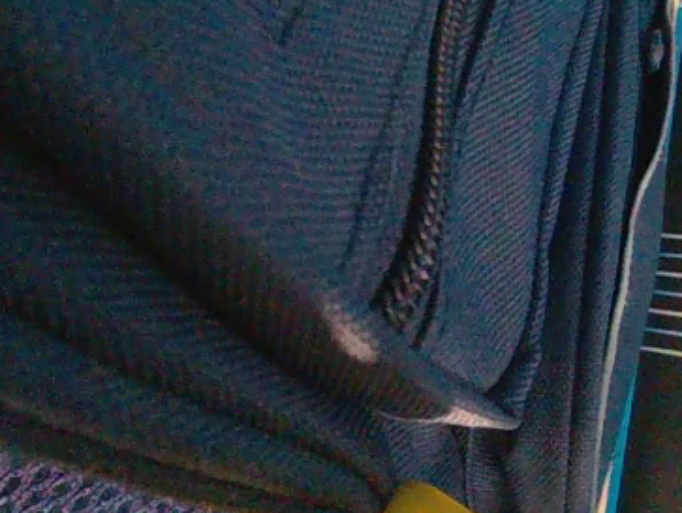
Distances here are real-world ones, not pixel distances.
What distance is there between pixel (55,327) and pixel (637,483)? A rough figure will do.

73 centimetres

Distance from pixel (76,416) to pixel (404,497)? A rough figure will do.

4 centimetres

Pixel (664,419) is how far from the camera? A rough figure will do.

69 centimetres

What's the distance from my viewpoint to pixel (327,455)? A rough figure will do.

8 centimetres

How far away from the viewer does pixel (637,483) sit? A rough figure will do.

69 centimetres

Is pixel (55,327) in excess of 10 centimetres from the lens? (yes/no)

No

